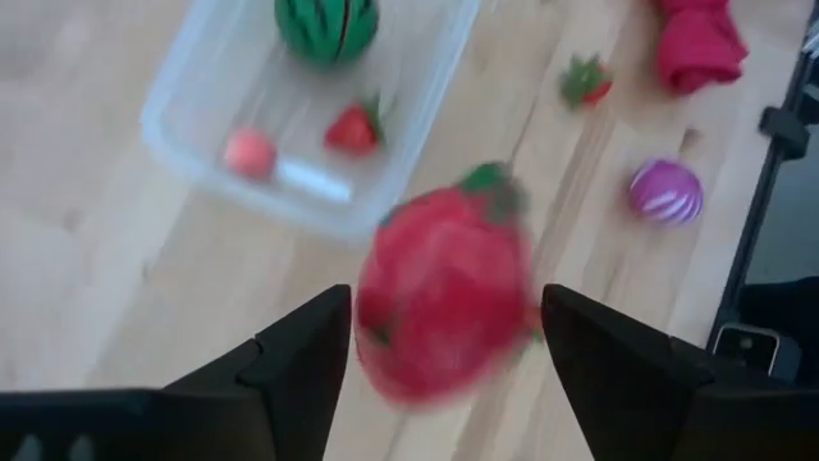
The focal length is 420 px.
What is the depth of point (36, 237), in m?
0.238
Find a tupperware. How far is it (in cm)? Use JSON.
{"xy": [307, 192], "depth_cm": 27.8}
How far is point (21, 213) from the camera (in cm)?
23.7
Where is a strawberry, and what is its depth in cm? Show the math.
Position in the image: (352, 128)
Opposite edges: (325, 134), (381, 126)
Apparent size = √((381 - 325)² + (134 - 126)²) = 57 px
True size ≈ 3.6 cm
Depth = focal length · true size / apparent size = 420 · 3.6 / 57 = 26.5 cm
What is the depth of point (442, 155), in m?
0.303
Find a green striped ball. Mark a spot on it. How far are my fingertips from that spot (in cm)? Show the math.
Where the fingertips would meet: pixel (451, 306), depth ≈ 11.0 cm
Green striped ball: pixel (325, 26), depth ≈ 23.3 cm
Forward = object depth - fingertip depth = 23.3 - 11.0 = 12.3 cm
Right of the fingertips ≈ -5.9 cm
Down from the fingertips ≈ -13.6 cm
Straight-line distance = √(forward² + right² + down²) = √(12.3² + (-5.9)² + (-13.6)²) = 19.3 cm
